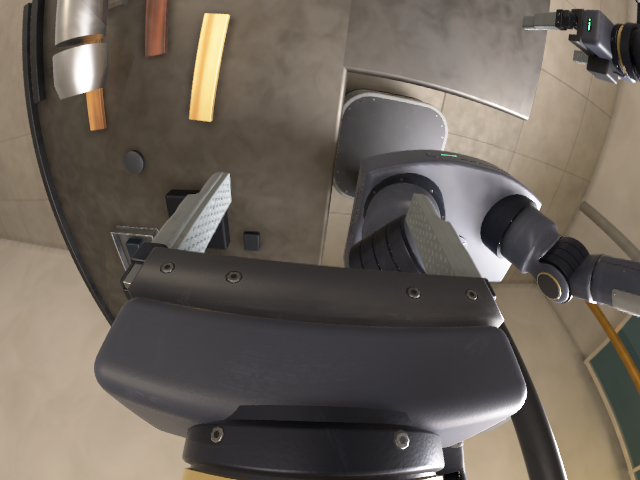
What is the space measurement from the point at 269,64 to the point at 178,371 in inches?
20.68

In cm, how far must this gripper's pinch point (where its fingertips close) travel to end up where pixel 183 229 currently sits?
8.4

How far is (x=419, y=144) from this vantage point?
3.408 feet

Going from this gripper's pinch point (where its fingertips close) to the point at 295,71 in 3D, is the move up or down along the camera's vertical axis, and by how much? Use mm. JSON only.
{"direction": "up", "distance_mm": 286}

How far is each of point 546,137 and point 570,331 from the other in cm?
150.6

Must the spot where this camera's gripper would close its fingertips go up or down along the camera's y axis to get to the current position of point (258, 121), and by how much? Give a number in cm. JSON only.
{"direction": "up", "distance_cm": 20.7}

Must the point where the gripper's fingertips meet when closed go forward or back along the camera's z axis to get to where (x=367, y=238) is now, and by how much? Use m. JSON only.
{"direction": "forward", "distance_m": 0.216}

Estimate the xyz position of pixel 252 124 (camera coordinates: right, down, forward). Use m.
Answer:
(-0.134, -0.229, 0.499)

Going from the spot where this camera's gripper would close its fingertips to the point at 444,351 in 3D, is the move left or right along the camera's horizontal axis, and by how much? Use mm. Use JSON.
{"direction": "right", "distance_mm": 29}

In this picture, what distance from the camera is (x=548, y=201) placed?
57.43 inches

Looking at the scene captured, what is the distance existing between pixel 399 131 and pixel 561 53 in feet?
4.191

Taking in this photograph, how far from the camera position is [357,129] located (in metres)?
1.008

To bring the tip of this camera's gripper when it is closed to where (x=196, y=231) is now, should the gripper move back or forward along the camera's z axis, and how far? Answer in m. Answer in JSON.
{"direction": "back", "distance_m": 0.050}

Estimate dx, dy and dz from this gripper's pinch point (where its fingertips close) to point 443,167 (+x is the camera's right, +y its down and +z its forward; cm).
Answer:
(23.2, -11.0, 30.6)

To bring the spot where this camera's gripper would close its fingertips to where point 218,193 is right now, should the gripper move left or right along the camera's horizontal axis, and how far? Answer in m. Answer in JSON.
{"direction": "left", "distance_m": 0.054}

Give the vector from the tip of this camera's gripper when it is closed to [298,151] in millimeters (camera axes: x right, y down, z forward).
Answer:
(-45, -154, 374)

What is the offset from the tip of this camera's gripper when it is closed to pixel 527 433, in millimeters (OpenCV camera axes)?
(282, 290, 66)

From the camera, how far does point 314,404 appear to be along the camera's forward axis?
4.6 cm

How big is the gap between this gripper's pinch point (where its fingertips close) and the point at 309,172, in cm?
41.9

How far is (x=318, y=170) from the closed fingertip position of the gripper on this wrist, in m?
0.417
